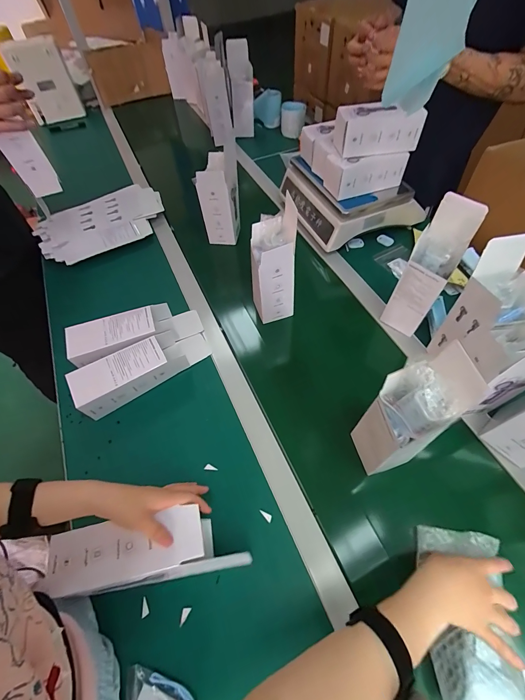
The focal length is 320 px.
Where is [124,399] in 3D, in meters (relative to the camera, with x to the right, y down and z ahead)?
(-0.249, 0.089, 0.572)

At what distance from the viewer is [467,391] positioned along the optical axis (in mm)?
345

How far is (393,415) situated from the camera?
41.7 centimetres

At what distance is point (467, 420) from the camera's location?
0.548m

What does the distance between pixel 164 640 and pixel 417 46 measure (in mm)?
657

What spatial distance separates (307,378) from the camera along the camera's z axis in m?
0.856

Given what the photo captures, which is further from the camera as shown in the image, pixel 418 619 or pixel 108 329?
pixel 108 329

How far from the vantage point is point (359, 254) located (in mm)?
809

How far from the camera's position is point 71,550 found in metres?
0.397

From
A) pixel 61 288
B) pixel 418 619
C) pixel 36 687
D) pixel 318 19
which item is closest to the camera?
pixel 36 687

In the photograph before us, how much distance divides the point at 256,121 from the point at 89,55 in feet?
2.191

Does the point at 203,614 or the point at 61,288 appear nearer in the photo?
the point at 203,614

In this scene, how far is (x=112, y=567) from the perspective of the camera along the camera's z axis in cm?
38.9

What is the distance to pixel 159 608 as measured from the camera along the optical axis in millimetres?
425

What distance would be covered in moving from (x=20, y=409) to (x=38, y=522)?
153.1 centimetres

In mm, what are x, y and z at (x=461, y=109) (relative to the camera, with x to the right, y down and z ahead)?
(436, -528, 692)

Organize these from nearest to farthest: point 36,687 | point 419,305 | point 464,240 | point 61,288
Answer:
point 36,687, point 464,240, point 419,305, point 61,288

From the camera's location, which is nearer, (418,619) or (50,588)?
(418,619)

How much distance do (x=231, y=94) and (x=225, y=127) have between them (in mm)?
128

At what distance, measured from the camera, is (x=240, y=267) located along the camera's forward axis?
878mm

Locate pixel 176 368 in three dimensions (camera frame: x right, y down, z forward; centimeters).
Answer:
(-16.2, 3.5, 59.5)

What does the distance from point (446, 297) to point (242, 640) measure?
690 millimetres

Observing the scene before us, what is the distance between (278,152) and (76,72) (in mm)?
952
